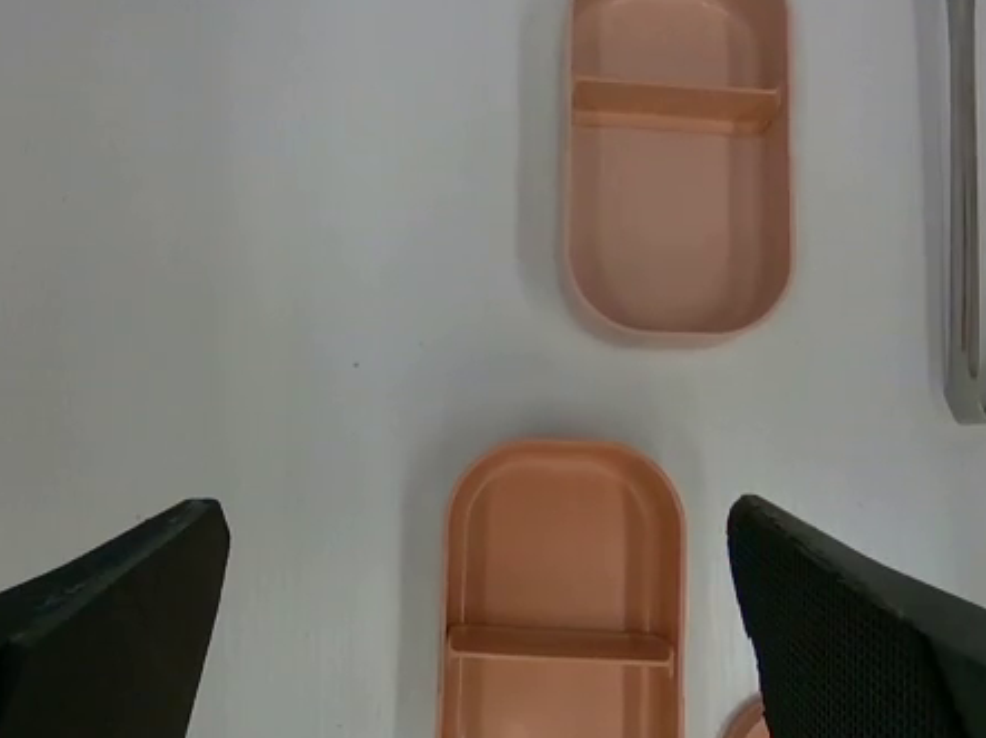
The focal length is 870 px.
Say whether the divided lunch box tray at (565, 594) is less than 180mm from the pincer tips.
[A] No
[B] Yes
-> A
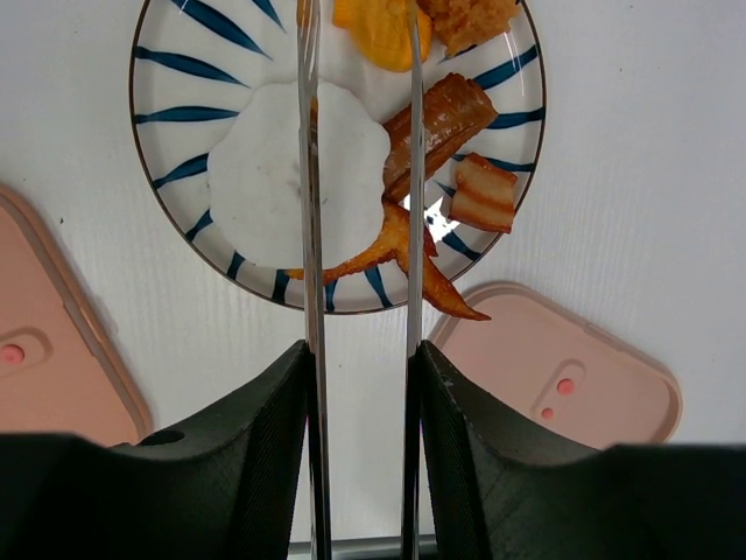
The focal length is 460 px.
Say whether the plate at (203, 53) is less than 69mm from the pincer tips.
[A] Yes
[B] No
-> B
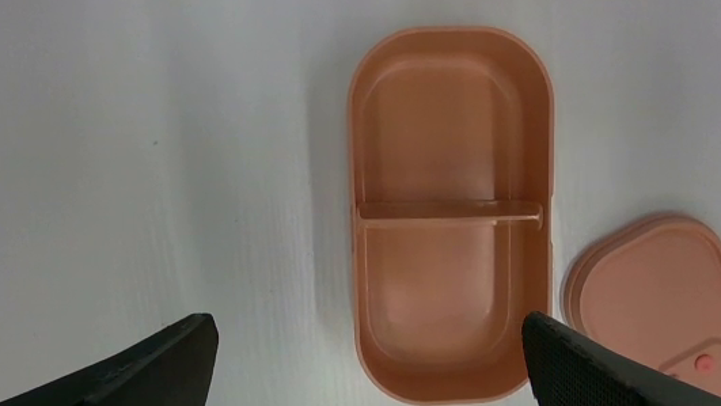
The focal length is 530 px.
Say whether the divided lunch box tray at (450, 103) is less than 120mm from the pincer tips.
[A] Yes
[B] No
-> B
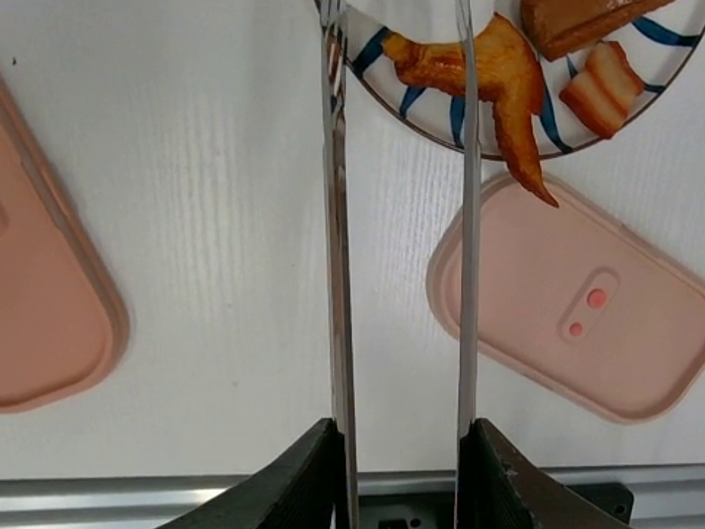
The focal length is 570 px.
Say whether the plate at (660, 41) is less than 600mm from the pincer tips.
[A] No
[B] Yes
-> B
